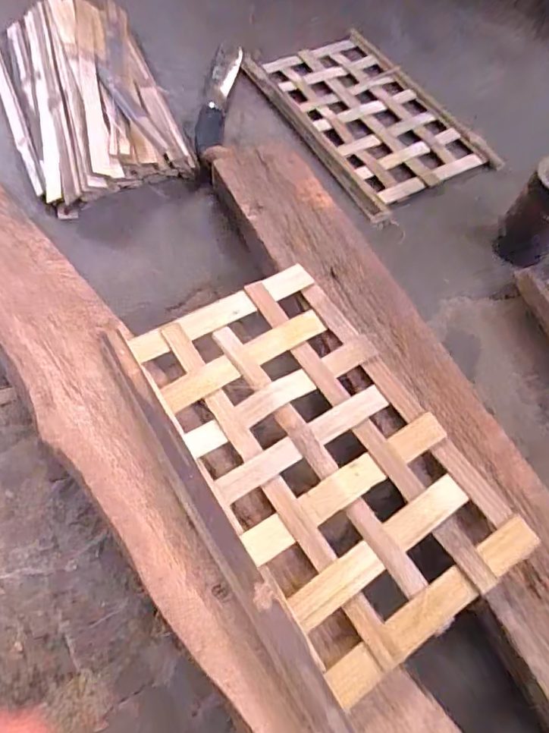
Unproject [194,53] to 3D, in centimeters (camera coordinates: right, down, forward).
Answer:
(-19.9, -77.8, 121.9)

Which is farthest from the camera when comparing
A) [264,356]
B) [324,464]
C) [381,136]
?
[381,136]

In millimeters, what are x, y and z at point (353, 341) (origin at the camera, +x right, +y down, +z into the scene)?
(81, -25, 500)

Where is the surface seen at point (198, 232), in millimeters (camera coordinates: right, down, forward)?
(-97, -170, 622)

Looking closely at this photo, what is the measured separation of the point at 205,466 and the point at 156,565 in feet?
0.289

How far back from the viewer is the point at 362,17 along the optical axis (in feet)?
3.639

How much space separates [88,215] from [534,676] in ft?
2.152

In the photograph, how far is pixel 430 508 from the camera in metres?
0.418

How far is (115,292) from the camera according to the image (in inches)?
22.56

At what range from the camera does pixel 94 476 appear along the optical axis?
42.7 cm

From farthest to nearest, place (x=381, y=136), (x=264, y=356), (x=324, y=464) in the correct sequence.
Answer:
(x=381, y=136), (x=264, y=356), (x=324, y=464)

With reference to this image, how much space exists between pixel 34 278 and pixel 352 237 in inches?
14.01

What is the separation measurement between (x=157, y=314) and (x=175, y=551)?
27.4cm

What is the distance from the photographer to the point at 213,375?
0.472 meters

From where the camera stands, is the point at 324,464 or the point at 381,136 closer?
the point at 324,464

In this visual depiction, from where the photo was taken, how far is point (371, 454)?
441mm

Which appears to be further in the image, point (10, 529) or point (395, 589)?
point (10, 529)

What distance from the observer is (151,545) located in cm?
40.6

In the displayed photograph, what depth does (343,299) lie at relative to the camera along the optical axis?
0.524 m

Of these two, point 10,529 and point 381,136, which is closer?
point 10,529

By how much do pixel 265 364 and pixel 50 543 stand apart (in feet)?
0.847

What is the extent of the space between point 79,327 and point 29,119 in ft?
1.334

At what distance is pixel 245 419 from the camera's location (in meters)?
0.451
